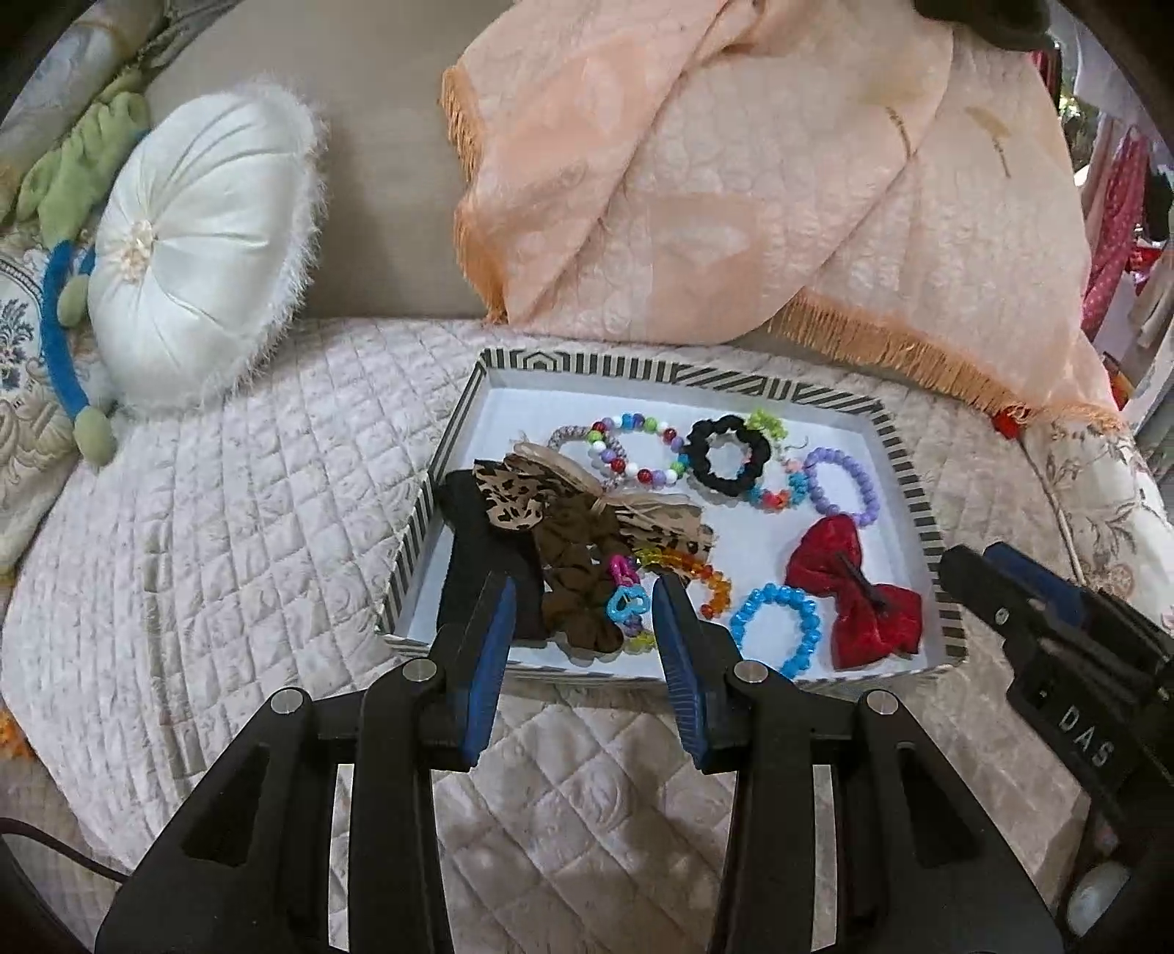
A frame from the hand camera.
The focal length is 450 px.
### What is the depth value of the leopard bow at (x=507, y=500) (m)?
0.234 m

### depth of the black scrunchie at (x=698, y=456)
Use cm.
29.4 cm

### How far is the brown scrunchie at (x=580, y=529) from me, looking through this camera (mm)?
234 mm

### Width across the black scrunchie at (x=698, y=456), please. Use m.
0.056 m

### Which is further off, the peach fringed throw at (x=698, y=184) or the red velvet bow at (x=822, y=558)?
the peach fringed throw

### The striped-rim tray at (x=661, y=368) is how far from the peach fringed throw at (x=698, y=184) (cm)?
16.8 cm

